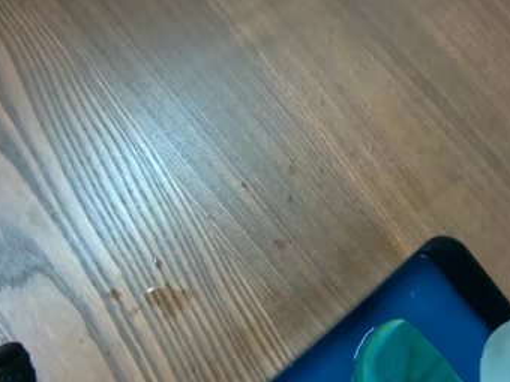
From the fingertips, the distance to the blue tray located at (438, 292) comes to 0.338m.
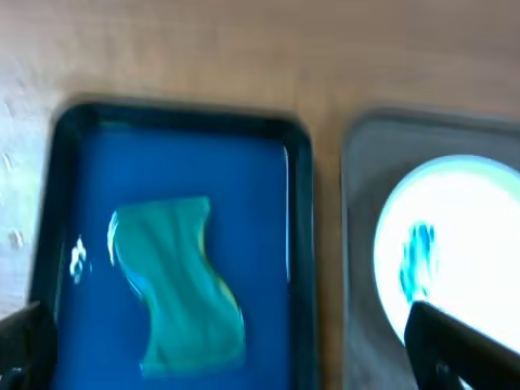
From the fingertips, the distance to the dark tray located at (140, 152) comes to 0.213m.
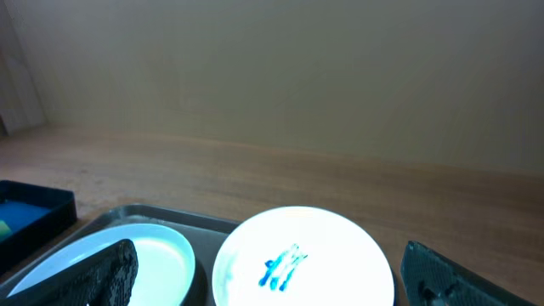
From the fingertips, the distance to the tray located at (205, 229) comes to 0.320m.
